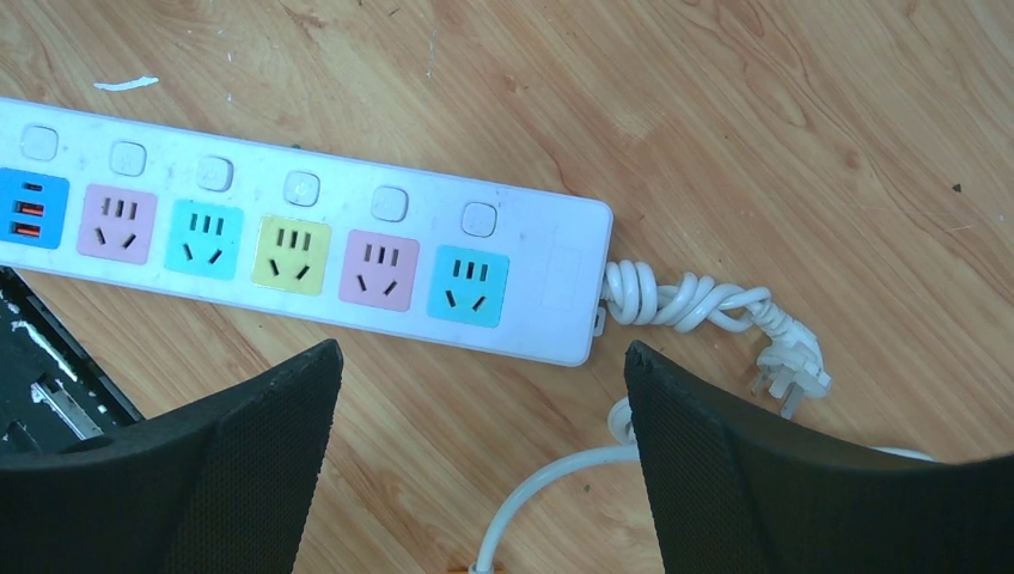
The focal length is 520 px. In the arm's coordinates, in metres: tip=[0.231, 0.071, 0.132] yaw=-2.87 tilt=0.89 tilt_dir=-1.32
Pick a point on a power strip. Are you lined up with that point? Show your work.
Power strip: pixel (423, 256)
Where the gripper would land if lowered straight down: (484, 330)
Offset right in the picture: about -0.028 m
Offset up in the picture: about 0.034 m
Picture right, in the arm's axes = (cos(yaw), sin(yaw)) = (cos(-2.87), sin(-2.87)) = (-0.963, -0.268)
Picture up, in the arm's axes = (-sin(yaw), cos(yaw)) = (0.268, -0.963)
Move = offset right * picture right + offset up * picture up = -0.028 * (-0.963, -0.268) + 0.034 * (0.268, -0.963) = (0.036, -0.025) m
New position = tip + move = (0.231, 0.071) + (0.036, -0.025) = (0.267, 0.046) m
Distance to move = sqrt(0.036^2 + (-0.025)^2) = 0.044 m
Lined up (within 0.02 m)? 0.044 >= 0.02, so no
